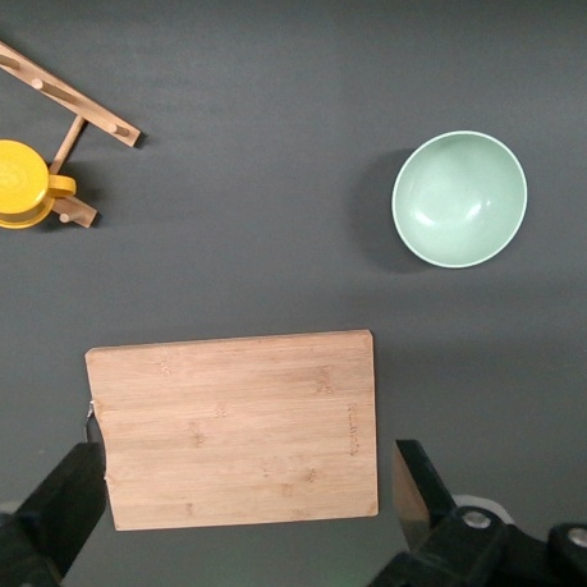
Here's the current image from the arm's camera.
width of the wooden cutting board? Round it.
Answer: approximately 32 cm
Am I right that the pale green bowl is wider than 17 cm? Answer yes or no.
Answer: no
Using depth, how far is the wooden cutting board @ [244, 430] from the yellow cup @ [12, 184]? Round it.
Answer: approximately 36 cm
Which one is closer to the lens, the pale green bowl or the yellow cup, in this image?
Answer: the yellow cup
